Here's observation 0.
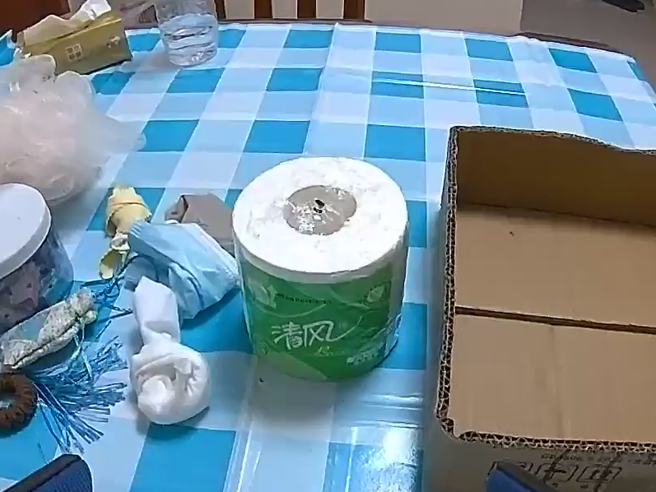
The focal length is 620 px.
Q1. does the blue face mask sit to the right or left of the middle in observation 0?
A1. Left.

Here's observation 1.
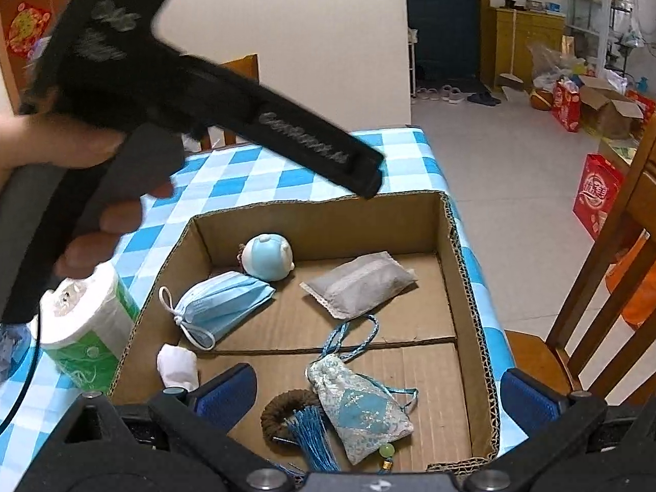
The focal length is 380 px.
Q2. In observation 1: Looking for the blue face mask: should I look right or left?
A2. Left.

